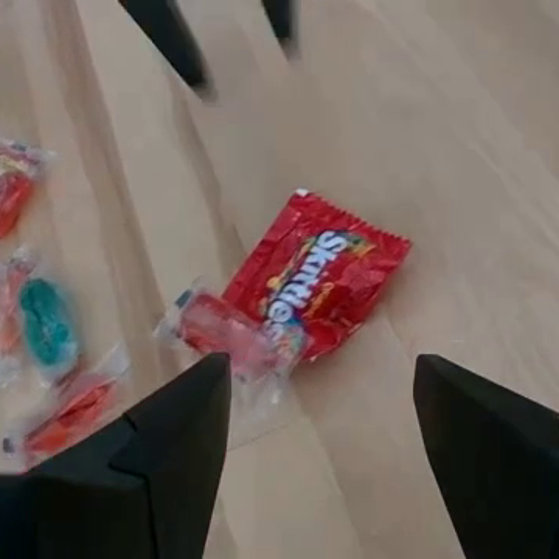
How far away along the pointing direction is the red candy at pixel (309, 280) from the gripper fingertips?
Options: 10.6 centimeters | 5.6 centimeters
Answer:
10.6 centimeters
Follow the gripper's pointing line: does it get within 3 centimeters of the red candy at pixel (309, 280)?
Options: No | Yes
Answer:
Yes
